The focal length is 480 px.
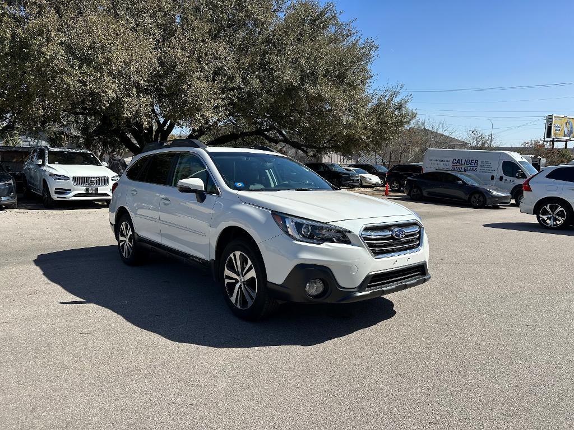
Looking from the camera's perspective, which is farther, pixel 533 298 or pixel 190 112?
pixel 190 112

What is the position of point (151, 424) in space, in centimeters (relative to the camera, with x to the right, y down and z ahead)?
(-82, 126, 286)

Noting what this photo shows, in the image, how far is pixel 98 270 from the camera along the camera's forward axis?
659 cm

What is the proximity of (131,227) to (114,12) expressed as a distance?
527 inches

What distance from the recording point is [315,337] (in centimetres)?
426

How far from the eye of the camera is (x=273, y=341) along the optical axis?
13.6 feet

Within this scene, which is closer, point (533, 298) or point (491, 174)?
point (533, 298)

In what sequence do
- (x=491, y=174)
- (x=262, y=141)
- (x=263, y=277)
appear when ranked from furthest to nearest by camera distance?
(x=262, y=141), (x=491, y=174), (x=263, y=277)

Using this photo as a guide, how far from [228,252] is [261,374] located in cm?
146

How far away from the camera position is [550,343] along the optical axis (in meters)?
4.22

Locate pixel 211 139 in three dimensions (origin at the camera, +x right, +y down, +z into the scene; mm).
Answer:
(-4183, -4214, 26359)

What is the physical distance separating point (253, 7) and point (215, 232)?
16274mm

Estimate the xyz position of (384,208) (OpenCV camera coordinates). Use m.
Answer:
(0.97, -0.07, 4.71)

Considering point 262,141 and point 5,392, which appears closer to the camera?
point 5,392

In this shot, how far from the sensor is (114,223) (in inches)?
284

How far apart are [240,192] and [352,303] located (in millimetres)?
1765

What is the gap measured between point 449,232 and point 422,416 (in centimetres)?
855

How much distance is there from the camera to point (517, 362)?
12.5ft

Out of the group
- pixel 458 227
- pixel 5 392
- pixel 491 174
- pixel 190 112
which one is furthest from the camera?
pixel 491 174

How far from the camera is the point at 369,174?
29.6 m

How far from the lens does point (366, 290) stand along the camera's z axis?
4.16 m

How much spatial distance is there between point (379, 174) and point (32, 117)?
929 inches

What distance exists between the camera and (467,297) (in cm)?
563
